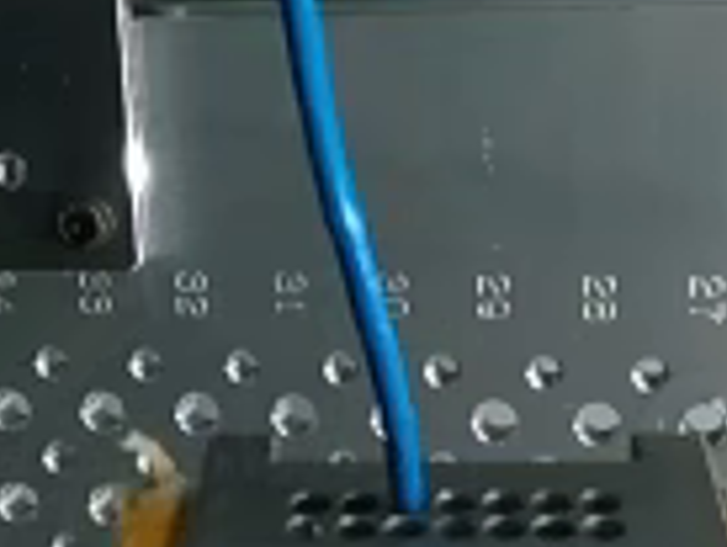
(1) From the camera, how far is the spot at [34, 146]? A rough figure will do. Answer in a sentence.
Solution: The camera depth at the spot at [34, 146] is 31 centimetres.
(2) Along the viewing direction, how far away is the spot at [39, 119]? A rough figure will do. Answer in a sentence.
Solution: As far as I can tell, the spot at [39, 119] is 31 centimetres from the camera.
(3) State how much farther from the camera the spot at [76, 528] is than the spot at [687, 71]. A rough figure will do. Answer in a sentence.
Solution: Along the optical axis, the spot at [76, 528] is offset behind the spot at [687, 71] by 4 centimetres.
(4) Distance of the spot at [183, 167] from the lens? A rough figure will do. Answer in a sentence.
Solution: In this image, the depth of the spot at [183, 167] is roughly 31 centimetres.
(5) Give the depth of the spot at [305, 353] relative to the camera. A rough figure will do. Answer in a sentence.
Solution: From the viewpoint of this photo, the spot at [305, 353] is 31 centimetres away.
